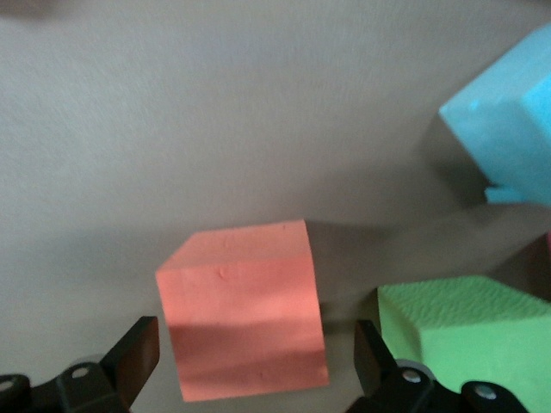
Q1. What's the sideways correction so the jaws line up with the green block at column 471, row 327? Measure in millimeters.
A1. For the green block at column 471, row 327: 88 mm to the right.

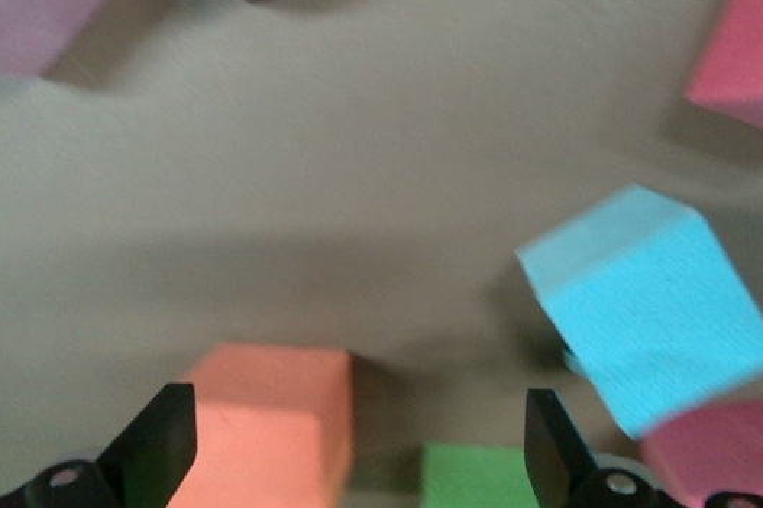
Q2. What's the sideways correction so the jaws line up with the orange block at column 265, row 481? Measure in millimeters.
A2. For the orange block at column 265, row 481: 38 mm to the left.

